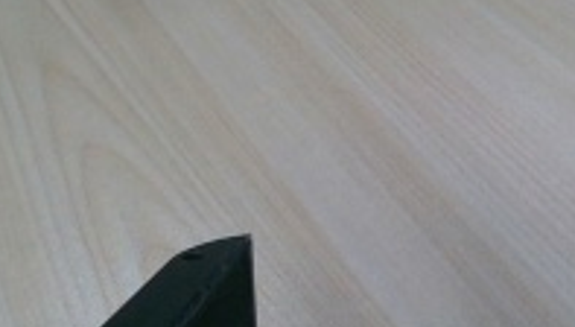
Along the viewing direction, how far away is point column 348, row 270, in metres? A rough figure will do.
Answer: Maybe 0.15 metres.
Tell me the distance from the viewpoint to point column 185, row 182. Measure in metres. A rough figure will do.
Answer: Its depth is about 0.18 metres.
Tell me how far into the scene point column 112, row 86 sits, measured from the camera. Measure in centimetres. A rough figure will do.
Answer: Close to 21 centimetres.
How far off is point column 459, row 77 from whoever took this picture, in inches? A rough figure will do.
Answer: Roughly 7 inches from the viewpoint.
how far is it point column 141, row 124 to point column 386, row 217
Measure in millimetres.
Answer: Straight line: 79 millimetres.
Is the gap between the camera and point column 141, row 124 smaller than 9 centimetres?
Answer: No
